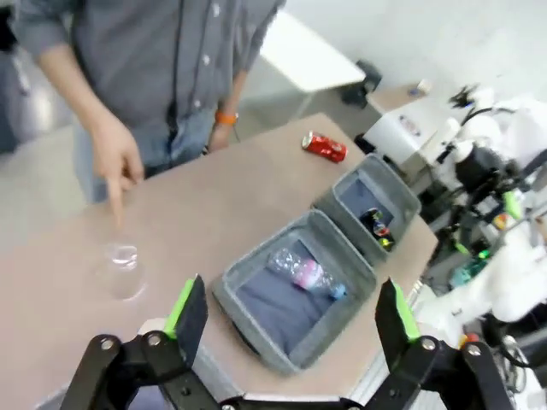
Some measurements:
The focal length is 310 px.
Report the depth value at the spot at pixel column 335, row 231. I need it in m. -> 0.653 m
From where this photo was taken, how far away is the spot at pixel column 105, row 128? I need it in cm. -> 43.2 cm
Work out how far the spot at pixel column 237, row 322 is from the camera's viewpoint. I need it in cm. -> 50.3 cm
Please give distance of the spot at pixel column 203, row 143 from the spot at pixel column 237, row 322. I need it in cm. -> 50.4 cm
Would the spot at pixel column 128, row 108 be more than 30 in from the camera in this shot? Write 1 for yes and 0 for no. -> 0
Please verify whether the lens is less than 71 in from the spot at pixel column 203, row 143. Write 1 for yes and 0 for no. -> 1
